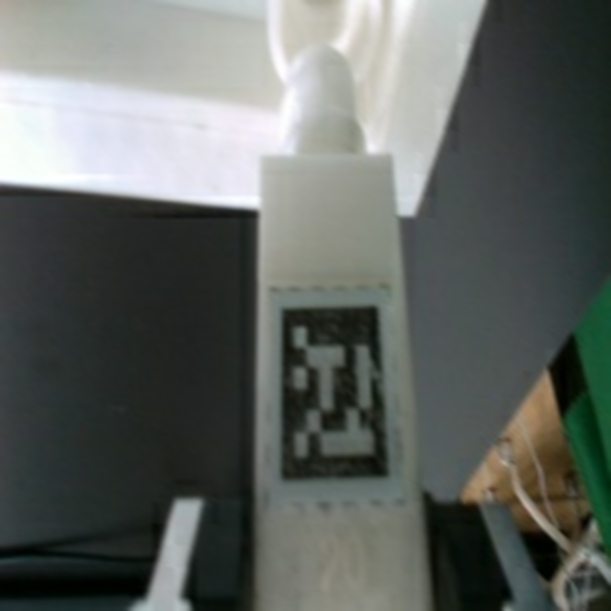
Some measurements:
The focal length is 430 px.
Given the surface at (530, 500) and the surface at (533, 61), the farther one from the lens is the surface at (530, 500).
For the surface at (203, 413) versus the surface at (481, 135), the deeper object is the surface at (203, 413).
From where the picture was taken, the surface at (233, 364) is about 10.4 inches away.
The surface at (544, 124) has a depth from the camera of 7.5 inches.
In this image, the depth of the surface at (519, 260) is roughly 9.3 inches.
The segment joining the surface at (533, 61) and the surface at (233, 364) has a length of 7.1 inches.
